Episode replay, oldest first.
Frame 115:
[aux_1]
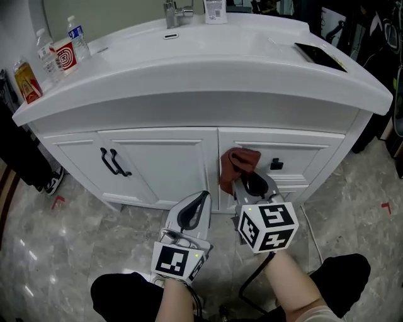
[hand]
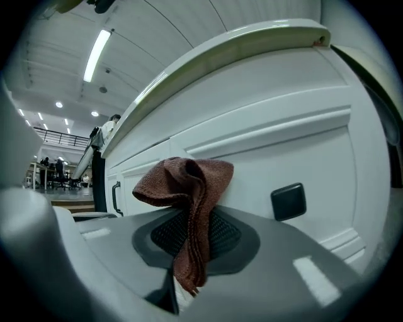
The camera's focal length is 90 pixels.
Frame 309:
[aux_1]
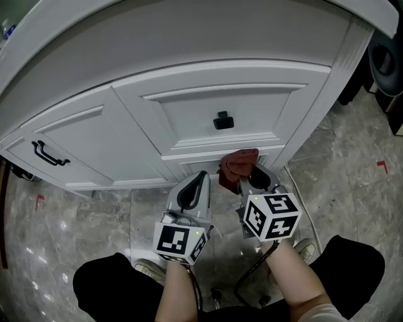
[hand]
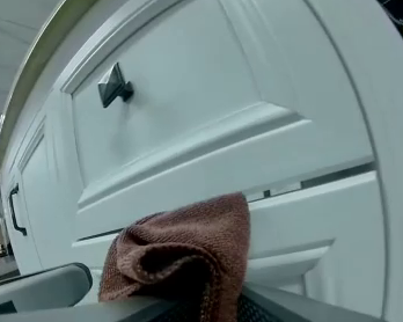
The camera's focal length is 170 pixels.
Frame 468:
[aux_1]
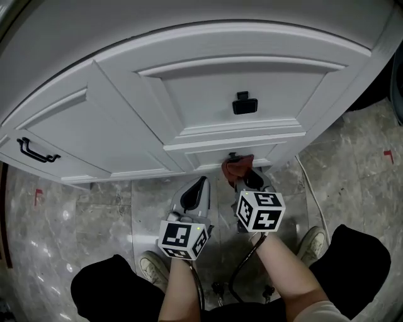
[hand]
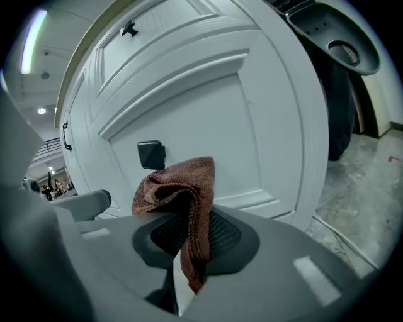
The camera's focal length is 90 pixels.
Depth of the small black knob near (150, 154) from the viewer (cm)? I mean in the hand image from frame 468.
8.7 cm

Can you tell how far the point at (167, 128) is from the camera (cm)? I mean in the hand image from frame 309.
13.2 cm

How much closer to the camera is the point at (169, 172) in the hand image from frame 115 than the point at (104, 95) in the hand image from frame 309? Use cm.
3.8 cm

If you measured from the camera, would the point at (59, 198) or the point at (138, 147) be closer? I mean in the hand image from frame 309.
The point at (138, 147)

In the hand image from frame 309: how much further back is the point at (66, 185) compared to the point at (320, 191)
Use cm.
11.4 cm

